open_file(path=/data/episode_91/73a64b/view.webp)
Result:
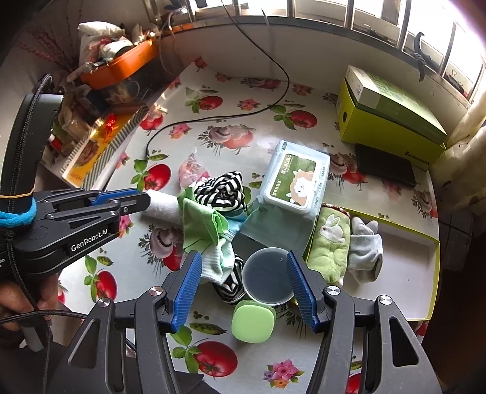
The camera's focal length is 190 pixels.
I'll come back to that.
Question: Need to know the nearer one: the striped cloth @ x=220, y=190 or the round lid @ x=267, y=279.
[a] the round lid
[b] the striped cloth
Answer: a

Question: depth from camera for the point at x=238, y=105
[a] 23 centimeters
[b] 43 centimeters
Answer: b

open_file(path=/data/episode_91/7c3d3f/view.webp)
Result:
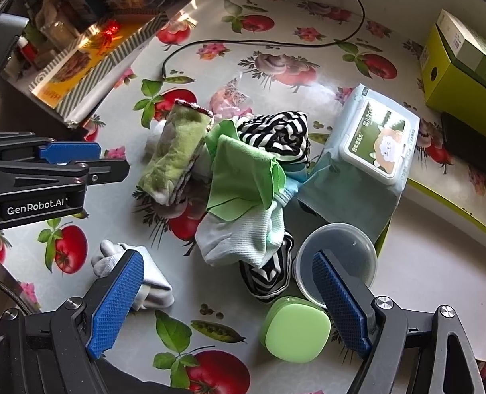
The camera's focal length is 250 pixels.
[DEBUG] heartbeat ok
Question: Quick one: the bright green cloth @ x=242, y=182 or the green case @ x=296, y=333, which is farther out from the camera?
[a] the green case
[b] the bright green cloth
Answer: b

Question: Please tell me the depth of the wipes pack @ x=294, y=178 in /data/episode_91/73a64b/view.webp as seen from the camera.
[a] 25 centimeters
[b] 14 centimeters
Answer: a

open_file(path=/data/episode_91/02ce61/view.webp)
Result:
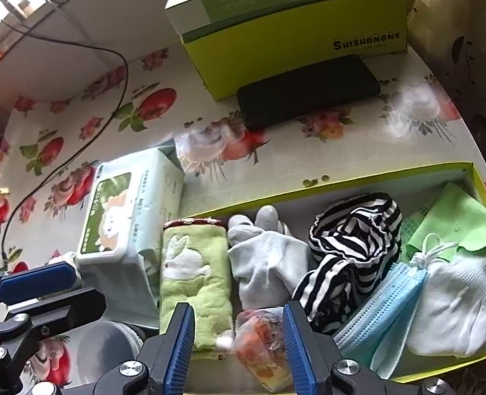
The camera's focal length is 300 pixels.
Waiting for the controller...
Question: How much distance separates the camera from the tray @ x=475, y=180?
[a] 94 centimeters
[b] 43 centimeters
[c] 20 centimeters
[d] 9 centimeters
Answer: c

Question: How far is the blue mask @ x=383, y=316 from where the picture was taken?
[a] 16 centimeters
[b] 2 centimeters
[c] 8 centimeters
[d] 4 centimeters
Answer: a

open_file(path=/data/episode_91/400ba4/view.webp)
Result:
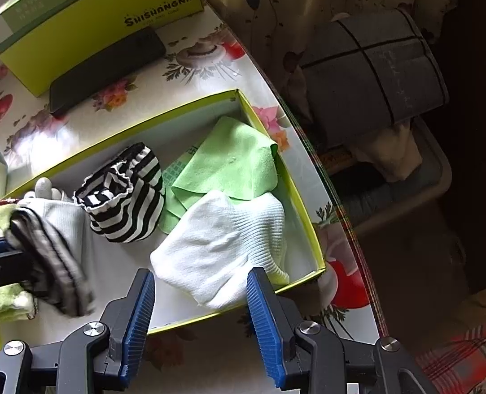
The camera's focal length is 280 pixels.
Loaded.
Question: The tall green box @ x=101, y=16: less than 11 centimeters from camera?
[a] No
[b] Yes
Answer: a

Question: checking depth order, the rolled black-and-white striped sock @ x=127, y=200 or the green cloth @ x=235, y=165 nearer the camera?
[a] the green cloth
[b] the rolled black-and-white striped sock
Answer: b

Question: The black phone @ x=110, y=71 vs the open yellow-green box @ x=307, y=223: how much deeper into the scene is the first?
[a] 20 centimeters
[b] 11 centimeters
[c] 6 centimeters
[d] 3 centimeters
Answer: b

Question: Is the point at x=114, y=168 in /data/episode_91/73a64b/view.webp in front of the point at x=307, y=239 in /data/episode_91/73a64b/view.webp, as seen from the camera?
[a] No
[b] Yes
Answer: a

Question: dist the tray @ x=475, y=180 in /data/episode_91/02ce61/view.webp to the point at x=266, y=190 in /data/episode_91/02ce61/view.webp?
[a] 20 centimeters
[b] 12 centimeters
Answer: a

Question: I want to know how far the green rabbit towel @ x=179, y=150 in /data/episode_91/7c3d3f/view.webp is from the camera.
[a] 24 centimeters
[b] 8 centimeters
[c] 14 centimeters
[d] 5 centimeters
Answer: a

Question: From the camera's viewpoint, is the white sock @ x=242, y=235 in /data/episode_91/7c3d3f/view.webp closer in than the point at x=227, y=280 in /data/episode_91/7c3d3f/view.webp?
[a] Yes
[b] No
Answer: a

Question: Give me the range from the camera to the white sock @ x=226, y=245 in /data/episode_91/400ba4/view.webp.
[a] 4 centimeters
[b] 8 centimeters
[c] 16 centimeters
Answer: c

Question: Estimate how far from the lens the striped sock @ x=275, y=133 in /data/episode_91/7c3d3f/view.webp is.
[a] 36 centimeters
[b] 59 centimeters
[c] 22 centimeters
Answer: c

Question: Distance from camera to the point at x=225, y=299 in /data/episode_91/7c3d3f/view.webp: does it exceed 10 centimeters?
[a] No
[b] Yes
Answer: b

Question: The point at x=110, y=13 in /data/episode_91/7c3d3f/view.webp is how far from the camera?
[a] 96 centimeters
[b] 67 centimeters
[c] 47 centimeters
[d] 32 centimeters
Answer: c

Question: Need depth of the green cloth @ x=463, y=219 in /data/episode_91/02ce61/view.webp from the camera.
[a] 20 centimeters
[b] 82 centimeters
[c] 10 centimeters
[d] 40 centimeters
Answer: a

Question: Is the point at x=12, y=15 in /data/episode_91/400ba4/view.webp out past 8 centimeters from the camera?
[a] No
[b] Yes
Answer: b

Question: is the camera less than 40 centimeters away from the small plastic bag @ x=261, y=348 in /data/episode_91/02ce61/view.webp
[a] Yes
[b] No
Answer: a

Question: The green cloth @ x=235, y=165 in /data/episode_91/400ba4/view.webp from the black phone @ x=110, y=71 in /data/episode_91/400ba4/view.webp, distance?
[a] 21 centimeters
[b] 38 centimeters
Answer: a

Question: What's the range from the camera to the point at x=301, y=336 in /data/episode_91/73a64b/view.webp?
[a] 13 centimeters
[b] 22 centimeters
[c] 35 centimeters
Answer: b

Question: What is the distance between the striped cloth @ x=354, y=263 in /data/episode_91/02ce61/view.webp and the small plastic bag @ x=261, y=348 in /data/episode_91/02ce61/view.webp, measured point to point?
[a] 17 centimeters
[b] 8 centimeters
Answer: b

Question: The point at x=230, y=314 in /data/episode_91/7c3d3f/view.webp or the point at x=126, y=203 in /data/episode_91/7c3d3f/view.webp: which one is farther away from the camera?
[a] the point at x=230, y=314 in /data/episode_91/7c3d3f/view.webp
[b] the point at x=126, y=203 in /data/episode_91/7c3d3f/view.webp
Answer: b

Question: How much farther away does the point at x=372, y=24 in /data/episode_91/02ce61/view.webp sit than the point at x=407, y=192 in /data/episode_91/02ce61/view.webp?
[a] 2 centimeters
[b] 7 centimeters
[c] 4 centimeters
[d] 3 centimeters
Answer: b

